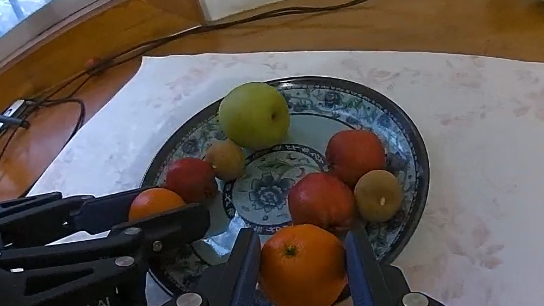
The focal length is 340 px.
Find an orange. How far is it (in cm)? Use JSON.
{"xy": [302, 274], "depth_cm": 11.1}
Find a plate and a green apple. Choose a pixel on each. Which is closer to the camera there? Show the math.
Plate: pixel (323, 104), depth ~ 23.3 cm
Green apple: pixel (254, 112), depth ~ 19.5 cm
Depths: 19.5 < 23.3
Closer: green apple
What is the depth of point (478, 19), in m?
0.315
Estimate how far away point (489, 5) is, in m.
0.335
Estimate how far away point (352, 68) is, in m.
0.284
